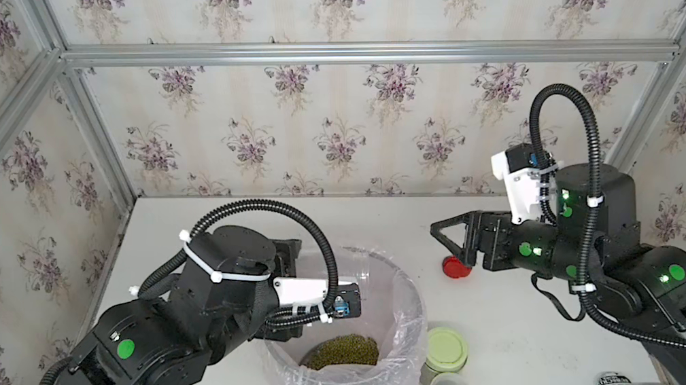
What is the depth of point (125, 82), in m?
1.026
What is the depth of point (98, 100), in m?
1.057
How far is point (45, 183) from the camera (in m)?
0.948
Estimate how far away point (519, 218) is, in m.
0.569
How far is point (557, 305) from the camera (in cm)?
54.3
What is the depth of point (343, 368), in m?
0.676
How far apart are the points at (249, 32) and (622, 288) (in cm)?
81.8
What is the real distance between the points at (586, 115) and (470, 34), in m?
0.616
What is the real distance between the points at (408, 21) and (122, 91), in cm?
60.8
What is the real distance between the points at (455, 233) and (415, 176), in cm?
18.1
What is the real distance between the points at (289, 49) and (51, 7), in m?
0.430
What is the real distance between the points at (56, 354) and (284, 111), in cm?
67.6
